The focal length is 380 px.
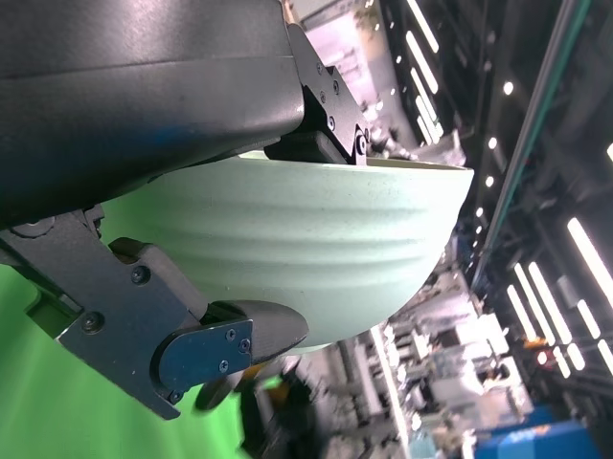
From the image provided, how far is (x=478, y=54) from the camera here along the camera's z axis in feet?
14.03

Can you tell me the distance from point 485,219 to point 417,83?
7.207 feet

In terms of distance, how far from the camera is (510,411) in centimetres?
187.6

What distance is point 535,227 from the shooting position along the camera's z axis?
4.50 meters

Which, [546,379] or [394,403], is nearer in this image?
[394,403]

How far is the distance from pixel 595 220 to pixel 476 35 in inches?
91.92

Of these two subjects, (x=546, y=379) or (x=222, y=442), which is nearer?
(x=222, y=442)

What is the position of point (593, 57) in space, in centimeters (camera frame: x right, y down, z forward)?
(221.6, -137.1, 295.9)

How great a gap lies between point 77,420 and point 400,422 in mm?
1434

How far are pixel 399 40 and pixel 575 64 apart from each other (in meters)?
3.01

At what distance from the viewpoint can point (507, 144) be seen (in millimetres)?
4412

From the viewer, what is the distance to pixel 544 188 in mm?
4150

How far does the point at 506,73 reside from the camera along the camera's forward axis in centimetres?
392.3

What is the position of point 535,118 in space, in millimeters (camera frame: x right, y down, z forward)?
(2226, -1128, 3753)

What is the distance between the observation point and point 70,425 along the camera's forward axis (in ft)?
0.98

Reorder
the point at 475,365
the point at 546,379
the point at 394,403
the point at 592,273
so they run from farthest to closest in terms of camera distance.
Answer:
the point at 546,379 > the point at 592,273 > the point at 475,365 > the point at 394,403

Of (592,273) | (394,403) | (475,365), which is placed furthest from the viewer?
(592,273)

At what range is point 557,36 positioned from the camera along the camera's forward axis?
3007 mm

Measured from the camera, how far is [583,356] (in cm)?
397.9

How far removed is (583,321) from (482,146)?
7.816ft

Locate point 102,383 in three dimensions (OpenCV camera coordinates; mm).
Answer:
(-192, 140, 339)

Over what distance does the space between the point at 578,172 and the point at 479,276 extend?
2318 mm
